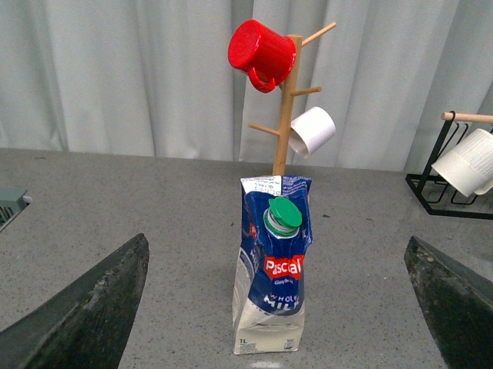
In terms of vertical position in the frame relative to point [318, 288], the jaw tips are further up.
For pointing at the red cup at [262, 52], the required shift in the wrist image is up.
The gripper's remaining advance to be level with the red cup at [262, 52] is 14.1 inches.
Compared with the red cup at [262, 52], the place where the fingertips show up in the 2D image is lower.
